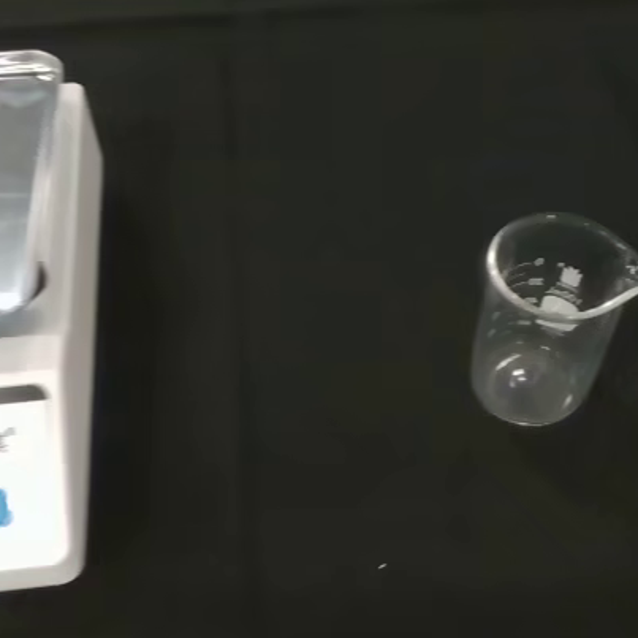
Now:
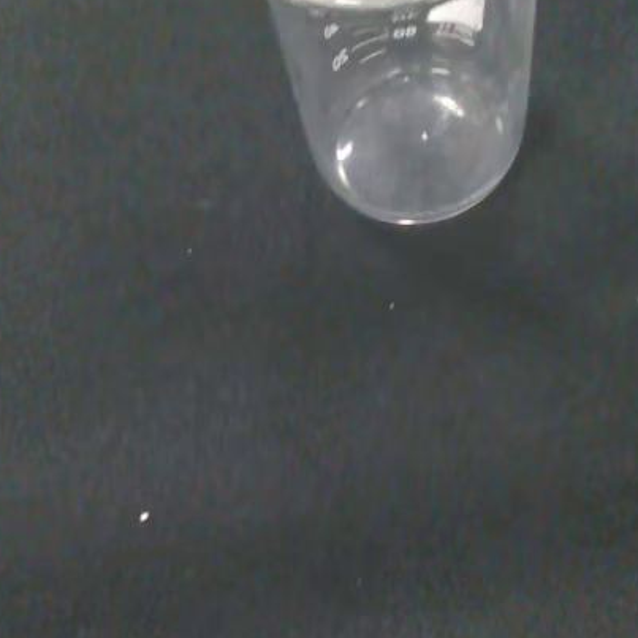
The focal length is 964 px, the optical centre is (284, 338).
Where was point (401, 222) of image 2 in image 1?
[508, 421]
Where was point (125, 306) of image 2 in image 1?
[353, 441]
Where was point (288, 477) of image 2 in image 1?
[451, 542]
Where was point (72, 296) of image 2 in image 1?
[321, 432]
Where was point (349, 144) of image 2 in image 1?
[488, 375]
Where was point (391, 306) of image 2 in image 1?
[505, 459]
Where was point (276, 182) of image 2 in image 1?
[438, 385]
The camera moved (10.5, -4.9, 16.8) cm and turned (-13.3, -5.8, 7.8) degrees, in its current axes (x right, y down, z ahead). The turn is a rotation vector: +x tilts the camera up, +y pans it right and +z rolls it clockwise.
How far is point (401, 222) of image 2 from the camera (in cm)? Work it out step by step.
In image 1: (508, 421)
Lens distortion: small
With the camera's turn undone = (508, 421) rotated by (13.3, 5.8, -7.8) degrees = (611, 156)
Parallax in x = 611 − 401 = 210 px
Pixels from centre = 611 − 284 = 327 px
Depth = (focal length × move right − pixels from centre × move ahead) ÷ parallax = (964 × 10.5 − 327 × 16.8) ÷ 210 = (10122 − 5493.6) ÷ 210 = 4628.4 ÷ 210 = 22.0 cm
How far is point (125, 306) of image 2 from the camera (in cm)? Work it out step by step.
In image 1: (353, 441)
Lens distortion: small
With the camera's turn undone = (353, 441) rotated by (13.3, 5.8, -7.8) degrees = (451, 199)
Parallax in x = 451 − 125 = 326 px
Pixels from centre = 451 − 284 = 167 px
Depth = (focal length × move right − pixels from centre × move ahead) ÷ parallax = (964 × 10.5 − 167 × 16.8) ÷ 326 = (10122 − 2805.6) ÷ 326 = 7316.4 ÷ 326 = 22.4 cm
